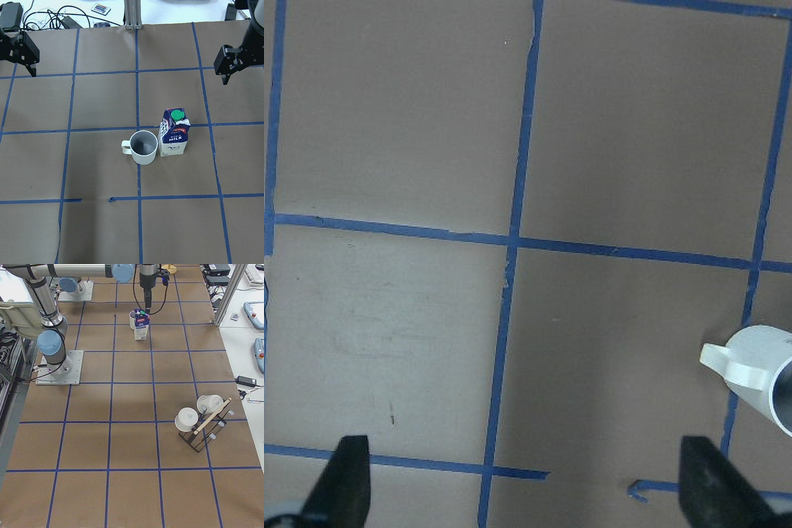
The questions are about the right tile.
Query: If I wanted my jaws lined up with the cup at <787, 390>, how far would I slide sideways? A rough figure will do. Reply in plain English.
Result: 287 millimeters right to line up with the cup at <787, 390>.
Query: How far into the scene is the cup at <787, 390>, counting from the camera? A rough figure will do. Reply in plain English.
Result: It's about 498 millimeters away.
